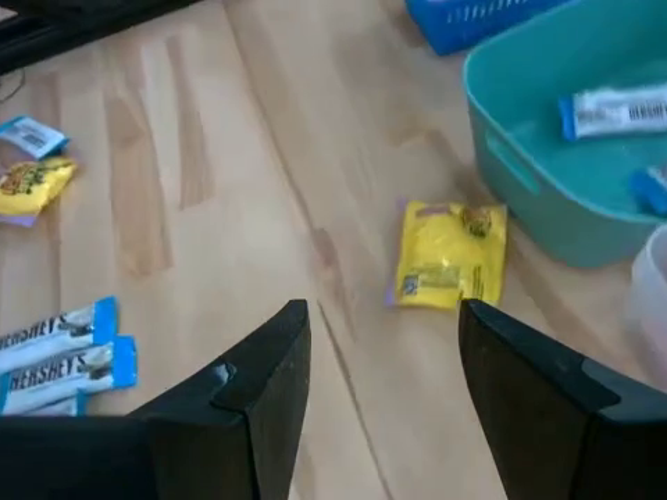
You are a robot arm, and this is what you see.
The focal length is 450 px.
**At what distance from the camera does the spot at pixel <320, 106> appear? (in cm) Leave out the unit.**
38.0

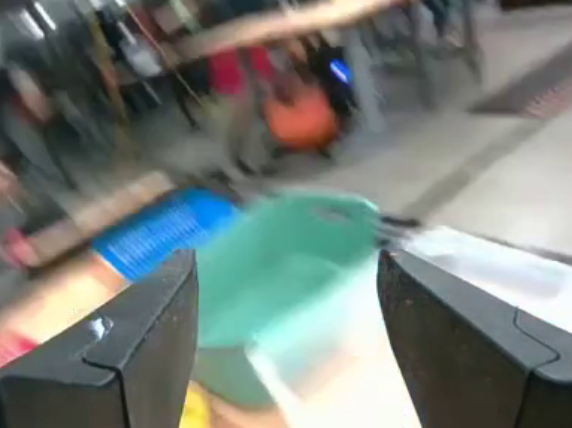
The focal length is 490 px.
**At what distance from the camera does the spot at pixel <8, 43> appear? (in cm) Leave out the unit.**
305.6

